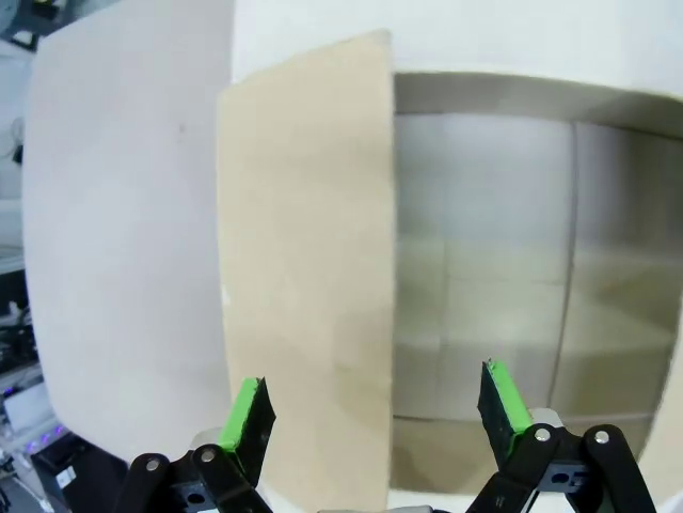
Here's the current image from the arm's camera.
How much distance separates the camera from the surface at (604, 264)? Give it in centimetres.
approximately 25.8 cm
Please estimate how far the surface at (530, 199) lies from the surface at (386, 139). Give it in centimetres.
approximately 18.1 cm
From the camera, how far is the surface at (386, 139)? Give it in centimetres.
approximately 13.7 cm
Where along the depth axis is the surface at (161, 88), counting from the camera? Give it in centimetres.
approximately 32.9 cm
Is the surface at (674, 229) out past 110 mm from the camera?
yes
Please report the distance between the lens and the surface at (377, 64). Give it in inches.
approximately 5.2 in
